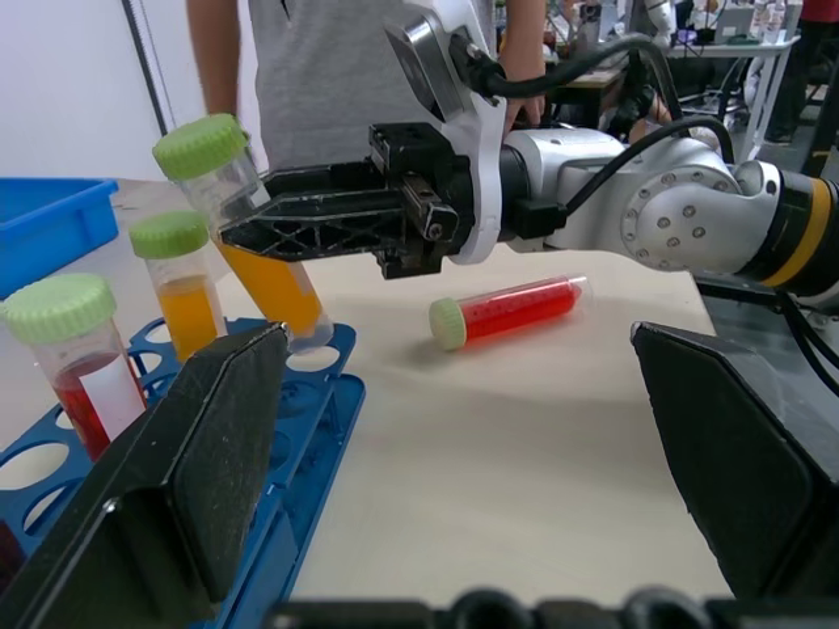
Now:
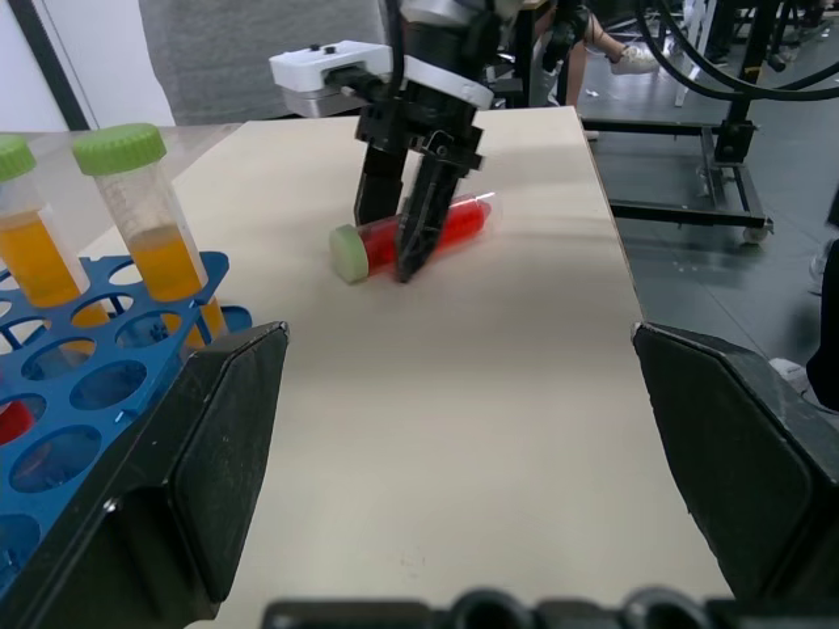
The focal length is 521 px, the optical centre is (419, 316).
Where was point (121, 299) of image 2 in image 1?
hidden
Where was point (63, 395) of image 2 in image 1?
hidden
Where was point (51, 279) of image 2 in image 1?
[195, 334]
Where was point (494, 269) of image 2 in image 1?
[583, 351]
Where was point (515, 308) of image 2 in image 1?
[607, 392]
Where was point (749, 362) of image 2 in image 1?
on the gripper
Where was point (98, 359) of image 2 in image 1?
hidden
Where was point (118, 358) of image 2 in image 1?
hidden
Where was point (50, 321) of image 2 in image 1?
hidden
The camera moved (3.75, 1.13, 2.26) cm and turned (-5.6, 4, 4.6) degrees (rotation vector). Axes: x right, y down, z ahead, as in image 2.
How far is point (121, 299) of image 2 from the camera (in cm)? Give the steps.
Same point in image 1: hidden, so can't triangulate
Depth ≈ 27.0 cm
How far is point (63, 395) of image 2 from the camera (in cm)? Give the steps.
Same point in image 1: hidden, so can't triangulate
Depth ≈ 19.4 cm
